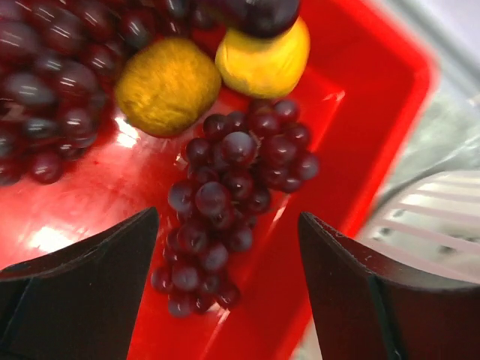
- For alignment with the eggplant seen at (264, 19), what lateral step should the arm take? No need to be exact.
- 18 millimetres right
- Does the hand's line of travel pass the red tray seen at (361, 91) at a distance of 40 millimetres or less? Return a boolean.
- False
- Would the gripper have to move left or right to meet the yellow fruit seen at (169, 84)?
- Left
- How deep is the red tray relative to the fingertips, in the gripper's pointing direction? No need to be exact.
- 123 millimetres
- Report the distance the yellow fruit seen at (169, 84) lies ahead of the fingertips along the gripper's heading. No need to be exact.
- 75 millimetres
